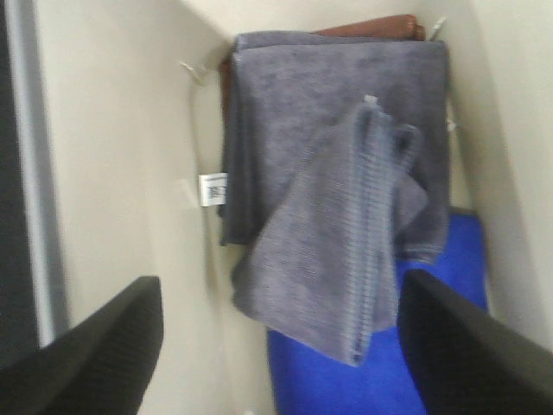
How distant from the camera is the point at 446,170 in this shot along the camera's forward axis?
344mm

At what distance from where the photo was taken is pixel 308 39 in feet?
1.161

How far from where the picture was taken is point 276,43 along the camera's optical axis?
0.351m

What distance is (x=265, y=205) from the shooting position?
1.164 feet

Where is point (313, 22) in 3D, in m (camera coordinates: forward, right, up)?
(0.352, 0.030, 0.137)

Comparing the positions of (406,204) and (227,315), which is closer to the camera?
(406,204)

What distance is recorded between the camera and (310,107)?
1.181ft

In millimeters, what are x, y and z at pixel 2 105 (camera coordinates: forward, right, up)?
(409, -257, 81)

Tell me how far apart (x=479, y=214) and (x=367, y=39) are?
17.4 cm

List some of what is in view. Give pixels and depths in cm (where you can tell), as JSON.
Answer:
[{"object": "larger folded grey towel", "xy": [294, 104], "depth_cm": 36.0}, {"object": "white smooth-walled bin", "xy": [122, 173]}, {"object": "pale lavender-grey terry towel", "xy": [346, 234]}, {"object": "brown cloth", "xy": [371, 26], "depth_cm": 35.6}, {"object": "blue cloth", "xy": [380, 380]}]

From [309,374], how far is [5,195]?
1.029ft

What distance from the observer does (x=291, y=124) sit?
14.15 inches

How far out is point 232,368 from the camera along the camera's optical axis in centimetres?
36.7

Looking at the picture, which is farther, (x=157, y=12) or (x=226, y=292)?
(x=226, y=292)

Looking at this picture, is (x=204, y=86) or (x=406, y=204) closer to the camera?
(x=406, y=204)

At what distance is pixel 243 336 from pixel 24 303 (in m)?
0.199

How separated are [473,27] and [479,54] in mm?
22

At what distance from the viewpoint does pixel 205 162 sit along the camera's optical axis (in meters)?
0.373
